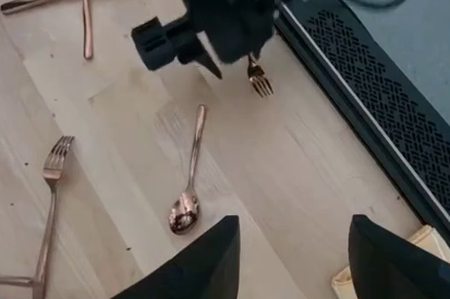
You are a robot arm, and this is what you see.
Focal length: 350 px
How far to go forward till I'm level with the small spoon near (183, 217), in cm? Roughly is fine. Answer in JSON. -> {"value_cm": 27}
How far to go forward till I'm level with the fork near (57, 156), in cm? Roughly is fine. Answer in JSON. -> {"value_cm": 31}
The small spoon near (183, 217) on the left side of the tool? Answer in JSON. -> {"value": true}
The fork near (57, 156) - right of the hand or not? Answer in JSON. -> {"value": false}
